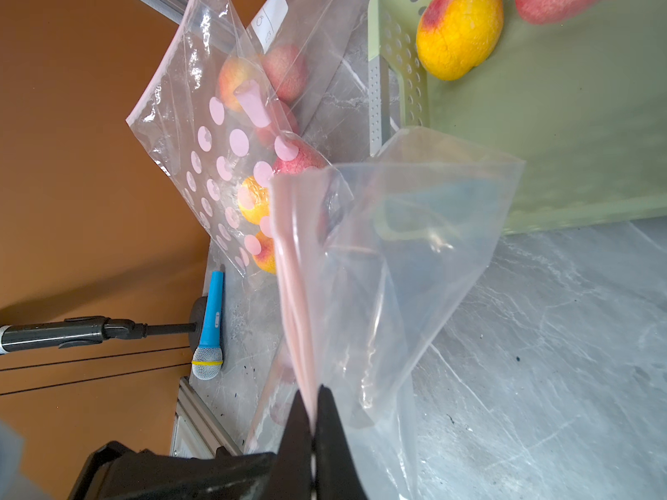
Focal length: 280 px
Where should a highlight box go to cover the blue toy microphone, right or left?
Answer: Left
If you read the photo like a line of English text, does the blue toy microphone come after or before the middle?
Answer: Before
